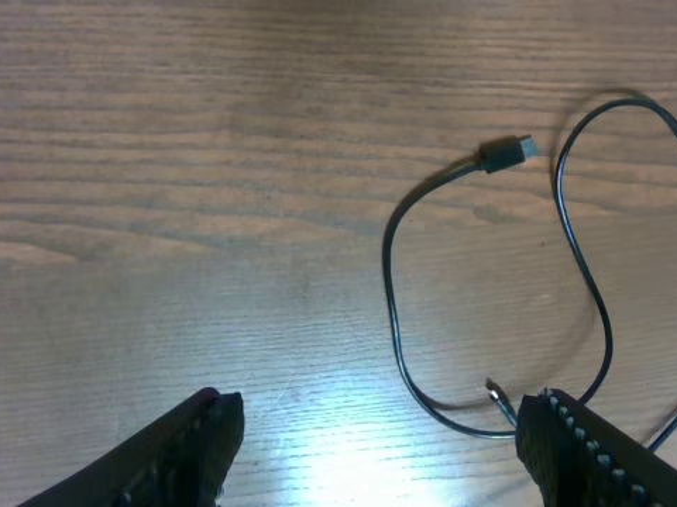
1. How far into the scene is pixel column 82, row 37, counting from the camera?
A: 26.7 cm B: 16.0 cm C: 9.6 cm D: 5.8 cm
A: 26.7 cm
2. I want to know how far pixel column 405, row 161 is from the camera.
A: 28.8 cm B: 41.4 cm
A: 28.8 cm
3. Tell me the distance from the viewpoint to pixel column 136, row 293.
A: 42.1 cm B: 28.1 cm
B: 28.1 cm
